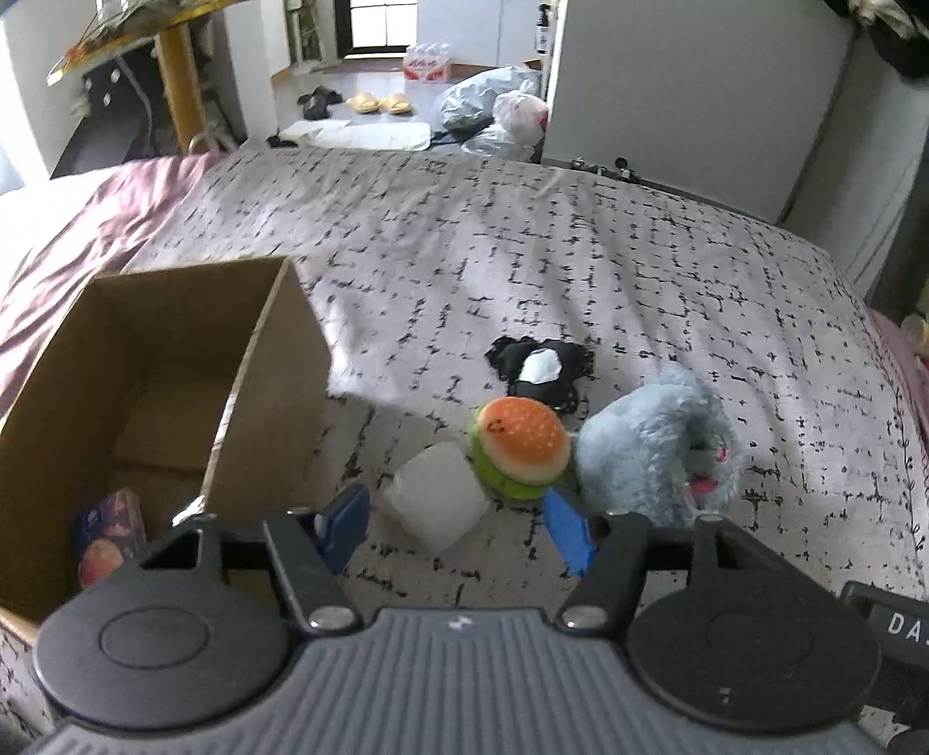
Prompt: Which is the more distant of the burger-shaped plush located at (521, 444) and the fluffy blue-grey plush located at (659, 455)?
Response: the burger-shaped plush

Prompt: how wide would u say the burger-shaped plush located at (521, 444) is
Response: 0.049 m

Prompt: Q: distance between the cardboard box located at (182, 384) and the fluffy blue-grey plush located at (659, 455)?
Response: 0.277 m

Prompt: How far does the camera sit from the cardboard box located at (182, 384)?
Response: 0.241 m

